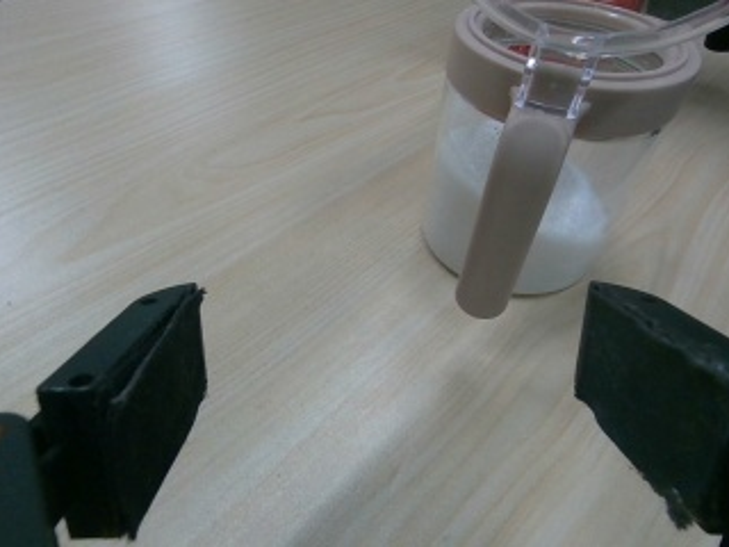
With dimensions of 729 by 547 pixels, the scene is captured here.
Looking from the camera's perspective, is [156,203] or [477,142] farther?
[156,203]

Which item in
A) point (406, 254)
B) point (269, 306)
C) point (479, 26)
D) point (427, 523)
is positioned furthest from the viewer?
point (406, 254)

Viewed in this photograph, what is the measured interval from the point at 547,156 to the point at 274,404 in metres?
0.115

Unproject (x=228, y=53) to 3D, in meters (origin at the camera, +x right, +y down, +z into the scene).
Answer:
(-0.100, -0.162, 0.360)

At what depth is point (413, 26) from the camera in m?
0.424

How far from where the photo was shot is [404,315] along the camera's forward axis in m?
0.199

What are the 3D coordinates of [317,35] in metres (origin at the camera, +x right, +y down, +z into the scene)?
(-0.038, -0.192, 0.396)

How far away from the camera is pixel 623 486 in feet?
0.509

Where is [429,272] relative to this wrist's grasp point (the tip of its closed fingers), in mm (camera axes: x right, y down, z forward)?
(21, -8, 102)

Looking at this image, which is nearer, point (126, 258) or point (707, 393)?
point (707, 393)

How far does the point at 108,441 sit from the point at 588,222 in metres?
0.174

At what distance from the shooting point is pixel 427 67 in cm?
36.5

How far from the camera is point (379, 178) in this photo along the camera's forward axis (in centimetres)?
26.1

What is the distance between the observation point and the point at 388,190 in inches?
10.06

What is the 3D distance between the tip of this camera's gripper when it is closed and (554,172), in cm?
6.0

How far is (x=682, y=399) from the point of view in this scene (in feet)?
0.235

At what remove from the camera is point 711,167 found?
0.287 meters

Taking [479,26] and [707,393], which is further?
[479,26]

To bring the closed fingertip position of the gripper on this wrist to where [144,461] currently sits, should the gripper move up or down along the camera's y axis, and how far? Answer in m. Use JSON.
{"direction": "down", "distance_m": 0.020}

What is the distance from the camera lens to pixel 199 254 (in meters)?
0.214

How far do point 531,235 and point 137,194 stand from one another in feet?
0.614

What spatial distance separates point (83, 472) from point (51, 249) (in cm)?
18.1

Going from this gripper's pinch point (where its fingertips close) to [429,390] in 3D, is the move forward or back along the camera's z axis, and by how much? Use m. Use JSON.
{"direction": "forward", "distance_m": 0.061}

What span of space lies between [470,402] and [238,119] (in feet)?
0.709

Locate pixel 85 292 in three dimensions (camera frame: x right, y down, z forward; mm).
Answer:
(-112, 8, 195)

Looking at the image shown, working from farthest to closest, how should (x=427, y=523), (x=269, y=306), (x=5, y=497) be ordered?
(x=269, y=306), (x=427, y=523), (x=5, y=497)

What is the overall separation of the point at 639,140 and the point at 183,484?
0.178m
